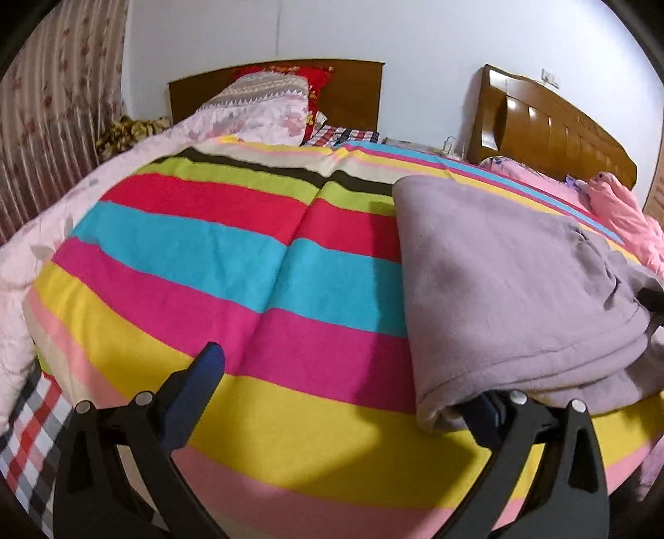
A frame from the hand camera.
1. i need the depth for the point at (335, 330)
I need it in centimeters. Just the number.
14.0
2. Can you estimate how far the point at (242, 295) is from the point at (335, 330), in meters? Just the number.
0.064
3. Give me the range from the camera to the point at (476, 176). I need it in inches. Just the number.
16.1
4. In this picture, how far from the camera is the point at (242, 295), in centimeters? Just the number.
15.8
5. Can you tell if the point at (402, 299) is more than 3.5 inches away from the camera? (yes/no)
yes
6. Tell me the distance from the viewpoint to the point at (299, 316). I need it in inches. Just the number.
5.7
